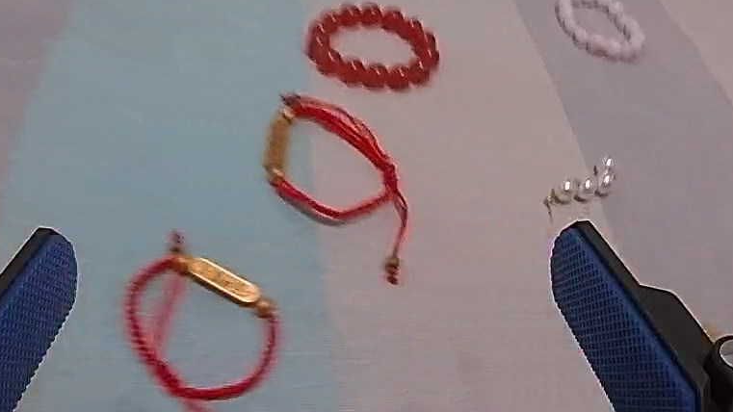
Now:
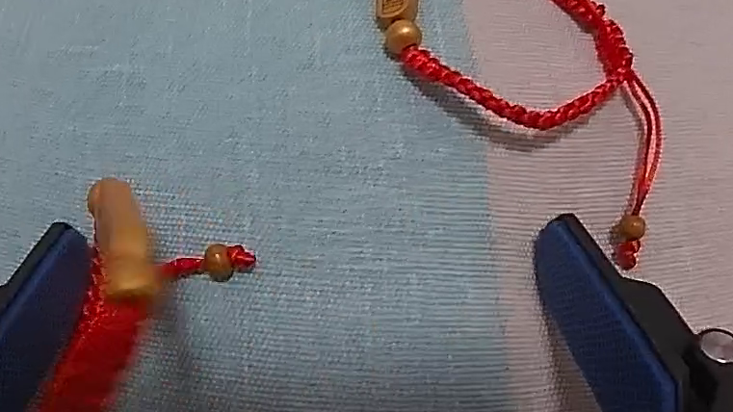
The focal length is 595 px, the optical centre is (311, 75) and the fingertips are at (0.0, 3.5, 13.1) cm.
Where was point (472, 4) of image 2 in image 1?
[315, 155]
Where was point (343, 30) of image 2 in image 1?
[246, 170]
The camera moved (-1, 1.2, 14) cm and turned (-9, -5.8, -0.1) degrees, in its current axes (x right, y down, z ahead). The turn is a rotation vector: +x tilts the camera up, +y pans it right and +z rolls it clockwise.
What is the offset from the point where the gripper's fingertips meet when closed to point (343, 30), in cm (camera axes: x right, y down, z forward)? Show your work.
Same point in image 1: (246, 170)
Lens distortion: too large to triangulate
Depth by eye ≈ 13.9 cm
Right of the camera = (x - centre x) * depth / focal length = (343 - 311) * 13.9 / 595 = 0.7 cm
Down from the camera = (y - centre y) * depth / focal length = (30 - 75) * 13.9 / 595 = -1.1 cm
Offset = (right, down, depth) - fingertips = (0.7, -1.1, 13.9) - (0.0, 3.5, 13.1) = (0.7, -4.6, 0.8) cm
Would the fingertips close on that exact spot? no
